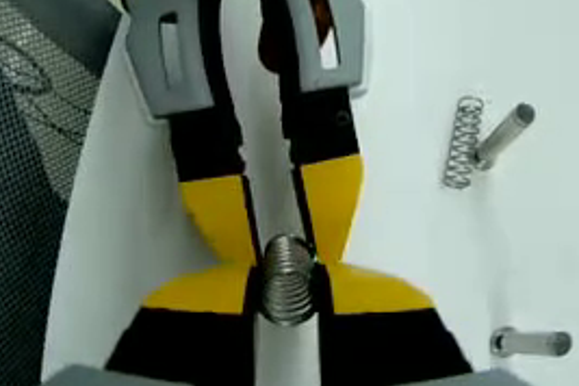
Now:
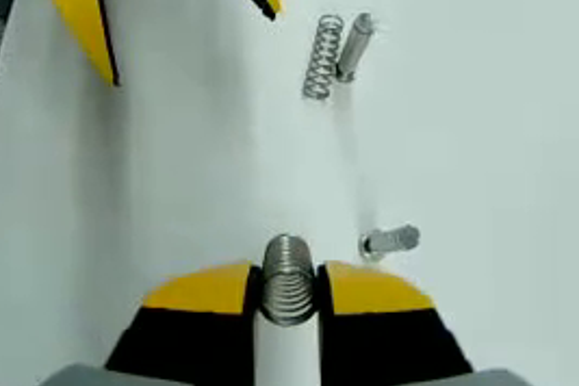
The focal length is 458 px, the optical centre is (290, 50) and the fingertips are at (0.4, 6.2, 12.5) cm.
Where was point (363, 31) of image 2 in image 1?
[519, 122]
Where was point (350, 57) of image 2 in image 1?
[495, 145]
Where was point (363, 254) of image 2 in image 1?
[493, 348]
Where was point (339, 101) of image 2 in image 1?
[478, 190]
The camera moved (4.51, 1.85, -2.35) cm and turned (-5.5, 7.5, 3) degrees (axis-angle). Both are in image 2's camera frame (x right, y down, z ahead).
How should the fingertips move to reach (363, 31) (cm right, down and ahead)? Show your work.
In image 1: (519, 122)
Lens distortion: too large to triangulate
Depth ≈ 22.6 cm
Right of the camera = (x - centre x) * depth / focal length = (363 - 290) * 22.6 / 458 = 3.6 cm
Down from the camera = (y - centre y) * depth / focal length = (31 - 50) * 22.6 / 458 = -0.9 cm
From the fingertips = (right, down, depth) - fingertips = (3.6, -0.9, 22.6) - (0.4, 6.2, 12.5) = (3.2, -7.1, 10.1) cm
Between the fingers? no
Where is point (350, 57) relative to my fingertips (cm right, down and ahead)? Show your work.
In image 1: (495, 145)
Lens distortion: too large to triangulate
Depth ≈ 25.1 cm
Right of the camera = (x - centre x) * depth / focal length = (350 - 290) * 25.1 / 458 = 3.3 cm
Down from the camera = (y - centre y) * depth / focal length = (57 - 50) * 25.1 / 458 = 0.4 cm
From the fingertips = (right, down, depth) - fingertips = (3.3, 0.4, 25.1) - (0.4, 6.2, 12.5) = (2.9, -5.8, 12.6) cm
Between the fingers? no
